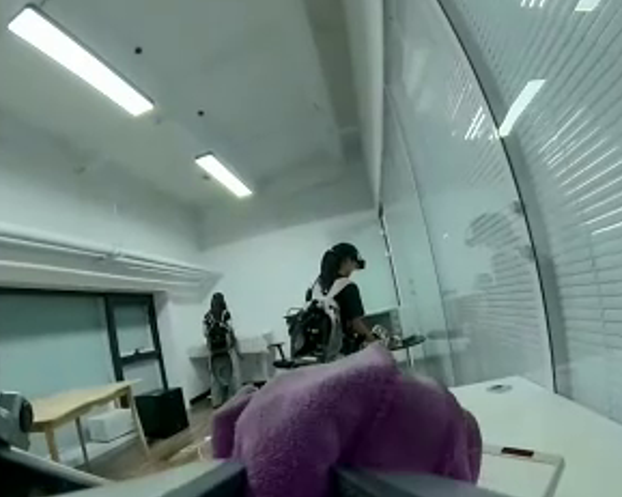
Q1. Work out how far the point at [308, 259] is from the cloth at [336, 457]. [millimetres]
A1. About 4862 millimetres

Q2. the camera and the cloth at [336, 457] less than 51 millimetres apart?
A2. No

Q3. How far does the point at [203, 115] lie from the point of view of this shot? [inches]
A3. About 137.4 inches

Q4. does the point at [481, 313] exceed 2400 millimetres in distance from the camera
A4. No

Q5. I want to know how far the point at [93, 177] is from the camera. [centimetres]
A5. About 330.9 centimetres

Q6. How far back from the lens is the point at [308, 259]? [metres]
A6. About 4.950 metres

